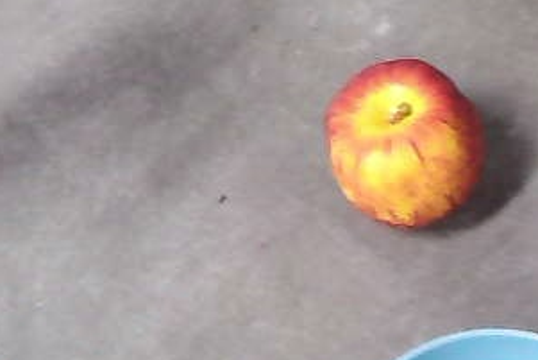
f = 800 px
Find the depth of the apple.
13.8 inches

How wide does the hand have to open to take the apple?
3.0 inches

